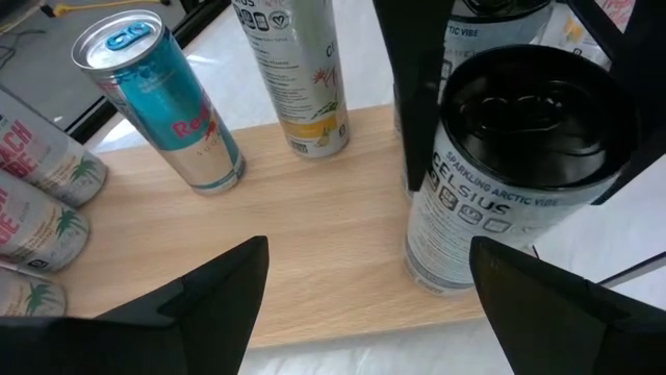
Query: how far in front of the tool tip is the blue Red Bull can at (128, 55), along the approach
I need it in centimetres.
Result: 9.9 centimetres
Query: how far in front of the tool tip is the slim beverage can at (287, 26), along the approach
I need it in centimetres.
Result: 10.8 centimetres
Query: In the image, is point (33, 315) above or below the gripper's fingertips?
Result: below
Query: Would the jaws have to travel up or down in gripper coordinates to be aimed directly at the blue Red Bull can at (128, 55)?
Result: up
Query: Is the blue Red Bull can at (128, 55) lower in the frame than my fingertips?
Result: no
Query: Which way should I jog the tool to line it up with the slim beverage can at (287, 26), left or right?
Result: left
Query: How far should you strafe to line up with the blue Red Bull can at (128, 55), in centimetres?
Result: 12.3 centimetres to the left
